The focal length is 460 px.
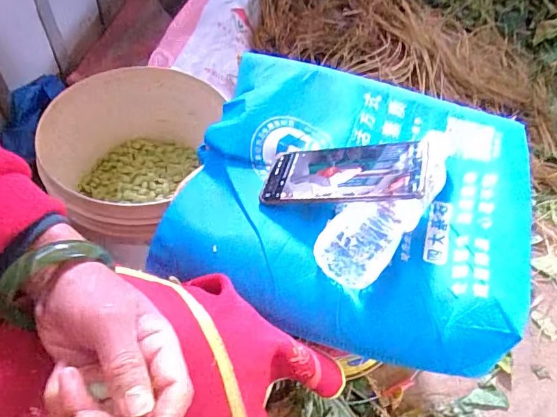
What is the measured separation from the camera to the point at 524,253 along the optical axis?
448mm

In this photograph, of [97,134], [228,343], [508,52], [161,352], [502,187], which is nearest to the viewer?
[161,352]

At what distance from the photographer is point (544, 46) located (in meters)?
1.220

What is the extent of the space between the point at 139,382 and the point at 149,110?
57.2 cm

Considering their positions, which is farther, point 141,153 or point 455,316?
point 141,153

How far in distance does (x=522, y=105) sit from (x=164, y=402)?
1132 millimetres

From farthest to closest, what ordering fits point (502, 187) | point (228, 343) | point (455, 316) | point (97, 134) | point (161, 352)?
point (97, 134) > point (502, 187) > point (455, 316) > point (228, 343) > point (161, 352)

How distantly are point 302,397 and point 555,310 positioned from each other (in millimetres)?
543

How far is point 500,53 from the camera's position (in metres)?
1.180

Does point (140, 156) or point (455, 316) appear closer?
point (455, 316)

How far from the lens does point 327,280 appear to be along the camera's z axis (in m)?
0.437

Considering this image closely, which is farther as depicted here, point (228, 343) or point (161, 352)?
point (228, 343)

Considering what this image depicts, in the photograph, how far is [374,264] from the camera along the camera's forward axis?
0.416m

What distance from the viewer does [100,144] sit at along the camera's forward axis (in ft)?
2.463

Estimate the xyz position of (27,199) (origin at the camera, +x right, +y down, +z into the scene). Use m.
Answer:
(-0.162, -0.006, 0.295)

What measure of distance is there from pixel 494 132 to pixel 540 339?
477 millimetres

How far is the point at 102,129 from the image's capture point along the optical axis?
73.4 centimetres

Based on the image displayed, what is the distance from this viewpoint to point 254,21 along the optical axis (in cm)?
111.3

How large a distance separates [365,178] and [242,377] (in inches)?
8.66

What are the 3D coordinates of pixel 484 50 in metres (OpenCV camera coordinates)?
(0.518, -0.397, 1.164)

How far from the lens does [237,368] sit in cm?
30.1

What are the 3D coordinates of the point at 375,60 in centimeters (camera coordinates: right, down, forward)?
(22.5, -34.4, 106.7)

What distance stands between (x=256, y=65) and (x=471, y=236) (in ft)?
1.027
